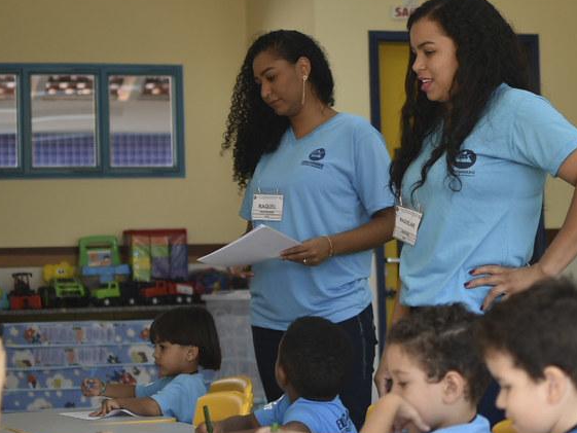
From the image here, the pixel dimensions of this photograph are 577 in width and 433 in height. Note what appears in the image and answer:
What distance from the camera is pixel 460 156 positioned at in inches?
105

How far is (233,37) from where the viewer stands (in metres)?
7.75

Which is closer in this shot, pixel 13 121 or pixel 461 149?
pixel 461 149

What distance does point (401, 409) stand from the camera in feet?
7.44

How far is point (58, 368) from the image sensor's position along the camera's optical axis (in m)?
6.82

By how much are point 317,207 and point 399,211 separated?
71cm

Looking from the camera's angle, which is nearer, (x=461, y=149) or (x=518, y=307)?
(x=518, y=307)

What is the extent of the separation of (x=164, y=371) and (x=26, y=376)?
279 centimetres

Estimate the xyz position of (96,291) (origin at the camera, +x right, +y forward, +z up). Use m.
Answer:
(-1.10, 7.02, -0.43)

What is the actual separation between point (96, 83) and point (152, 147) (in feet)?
1.69

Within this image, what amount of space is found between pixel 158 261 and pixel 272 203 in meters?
3.84

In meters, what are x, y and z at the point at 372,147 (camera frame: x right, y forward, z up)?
(0.24, 3.51, 0.19)

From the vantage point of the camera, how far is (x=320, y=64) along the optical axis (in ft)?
12.0

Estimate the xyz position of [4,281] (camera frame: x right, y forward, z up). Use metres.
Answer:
(-1.68, 7.28, -0.38)

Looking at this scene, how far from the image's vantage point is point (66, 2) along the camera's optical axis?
7502mm

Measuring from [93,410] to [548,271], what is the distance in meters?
1.86

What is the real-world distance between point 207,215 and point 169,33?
115cm

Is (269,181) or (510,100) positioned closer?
(510,100)

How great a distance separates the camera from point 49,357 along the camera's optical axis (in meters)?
6.80

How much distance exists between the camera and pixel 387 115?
6780 millimetres

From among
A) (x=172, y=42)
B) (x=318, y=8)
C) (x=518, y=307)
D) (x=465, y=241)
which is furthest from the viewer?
(x=172, y=42)

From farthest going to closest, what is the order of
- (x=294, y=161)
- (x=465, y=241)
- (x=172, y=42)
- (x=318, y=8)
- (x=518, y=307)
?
(x=172, y=42)
(x=318, y=8)
(x=294, y=161)
(x=465, y=241)
(x=518, y=307)

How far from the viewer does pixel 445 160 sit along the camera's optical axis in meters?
2.70
